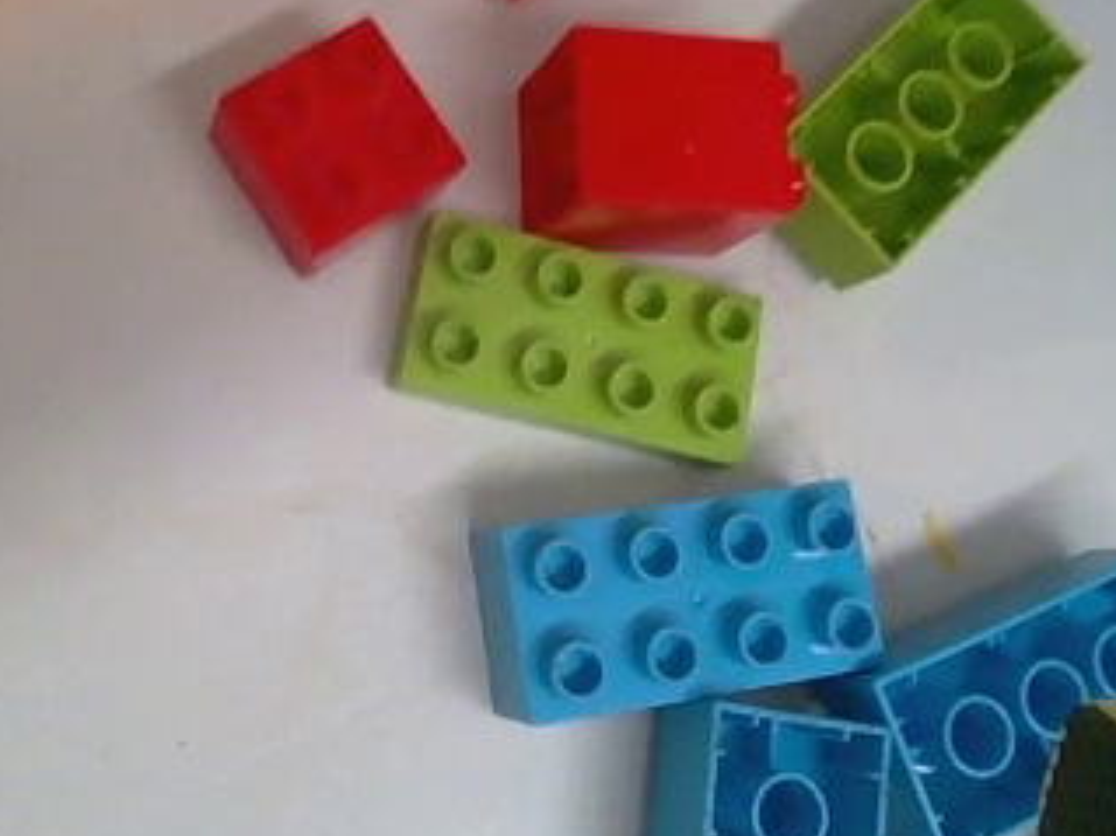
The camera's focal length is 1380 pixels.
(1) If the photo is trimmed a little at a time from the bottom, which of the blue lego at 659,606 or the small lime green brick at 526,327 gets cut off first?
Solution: the blue lego
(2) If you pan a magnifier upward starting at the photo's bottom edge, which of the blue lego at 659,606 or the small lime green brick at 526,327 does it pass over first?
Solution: the blue lego
